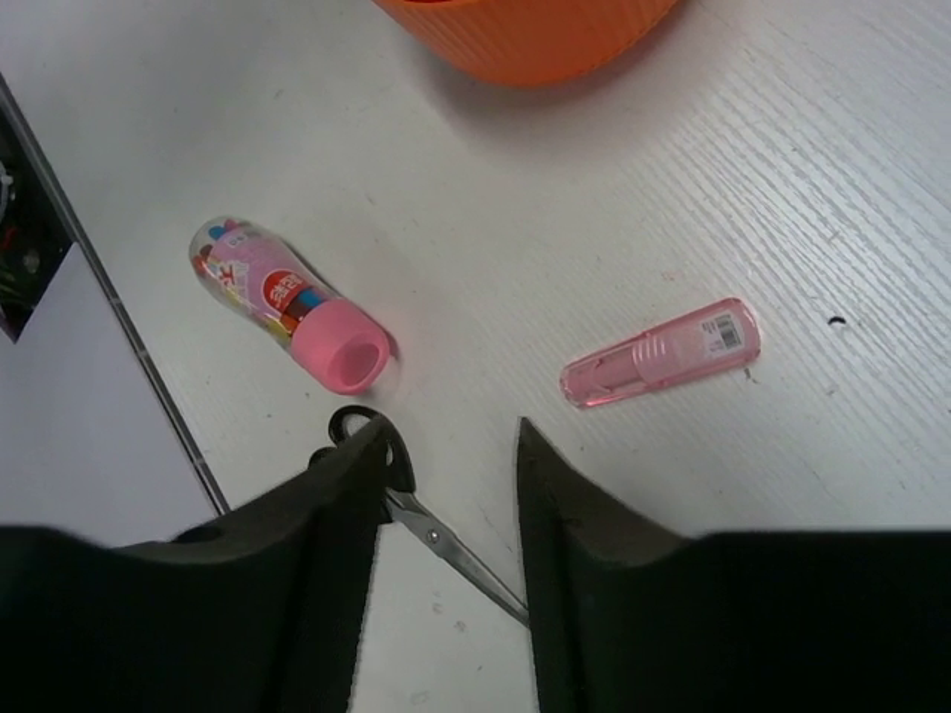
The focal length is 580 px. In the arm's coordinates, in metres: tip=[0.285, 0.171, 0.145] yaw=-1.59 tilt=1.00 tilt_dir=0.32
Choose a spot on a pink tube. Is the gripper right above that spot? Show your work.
Pink tube: pixel (661, 354)
Going straight down, the gripper lands at: (593, 410)
Gap right in the picture ~ 0.033 m
Gap up in the picture ~ 0.025 m
Picture right, in the arm's axes = (cos(yaw), sin(yaw)) = (cos(-1.59), sin(-1.59)) = (-0.019, -1.000)
Picture up, in the arm's axes = (-sin(yaw), cos(yaw)) = (1.000, -0.019)
Move = gap right * picture right + gap up * picture up = 0.033 * (-0.019, -1.000) + 0.025 * (1.000, -0.019) = (0.024, -0.033) m
New position = tip + move = (0.285, 0.171) + (0.024, -0.033) = (0.309, 0.138) m
Distance to move = sqrt(0.024**2 + (-0.033)**2) = 0.041 m
Lined up (within 0.02 m)? 0.041 >= 0.02, so no
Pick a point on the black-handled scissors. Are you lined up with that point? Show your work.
Black-handled scissors: pixel (446, 538)
Going straight down, the gripper lands at: (593, 410)
Gap right in the picture ~ -0.079 m
Gap up in the picture ~ -0.070 m
Picture right, in the arm's axes = (cos(yaw), sin(yaw)) = (cos(-1.59), sin(-1.59)) = (-0.019, -1.000)
Picture up, in the arm's axes = (-sin(yaw), cos(yaw)) = (1.000, -0.019)
Move = gap right * picture right + gap up * picture up = -0.079 * (-0.019, -1.000) + (-0.070) * (1.000, -0.019) = (-0.068, 0.080) m
New position = tip + move = (0.285, 0.171) + (-0.068, 0.080) = (0.217, 0.251) m
Distance to move = sqrt((-0.068)**2 + 0.080**2) = 0.105 m
Lined up (within 0.02 m)? 0.105 >= 0.02, so no
